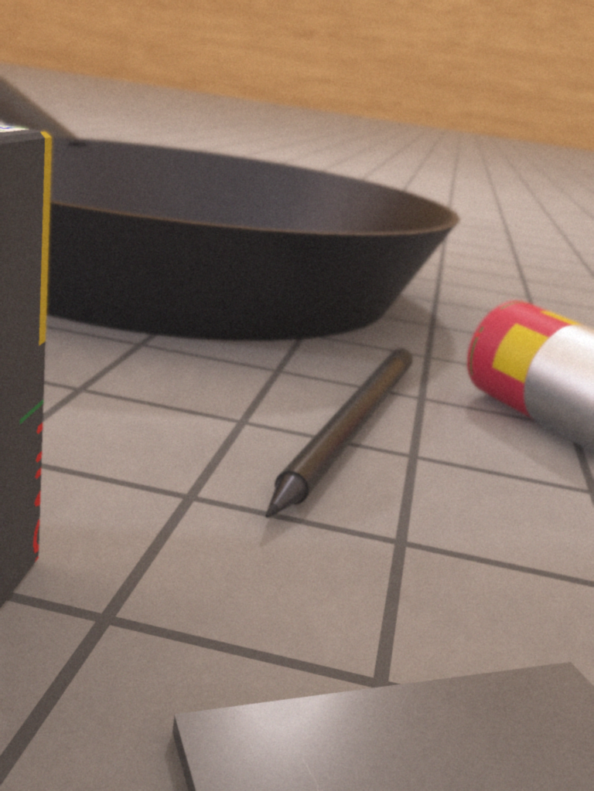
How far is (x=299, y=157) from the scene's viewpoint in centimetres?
105.0

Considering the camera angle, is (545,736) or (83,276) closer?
(545,736)

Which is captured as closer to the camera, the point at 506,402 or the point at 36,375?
the point at 36,375

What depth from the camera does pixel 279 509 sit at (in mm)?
181

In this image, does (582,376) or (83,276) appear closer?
(582,376)

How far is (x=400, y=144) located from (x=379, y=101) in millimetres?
1329

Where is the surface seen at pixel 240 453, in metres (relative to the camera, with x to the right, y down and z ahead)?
(-0.014, 0.015, 0.215)

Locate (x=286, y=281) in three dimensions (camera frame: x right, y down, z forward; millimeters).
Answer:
(-4, -39, 286)

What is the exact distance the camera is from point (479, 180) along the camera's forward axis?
1.091 meters

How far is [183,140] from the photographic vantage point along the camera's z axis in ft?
3.417

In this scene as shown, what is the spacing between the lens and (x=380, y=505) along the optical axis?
7.81 inches

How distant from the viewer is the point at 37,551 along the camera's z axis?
15.6 centimetres

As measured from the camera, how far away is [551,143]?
2793 mm

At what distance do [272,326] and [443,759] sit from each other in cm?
20.0

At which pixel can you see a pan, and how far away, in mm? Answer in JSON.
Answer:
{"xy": [220, 260], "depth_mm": 272}

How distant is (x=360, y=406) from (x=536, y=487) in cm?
5.2

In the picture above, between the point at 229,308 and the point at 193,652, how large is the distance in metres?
0.167

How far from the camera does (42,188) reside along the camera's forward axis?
0.429ft
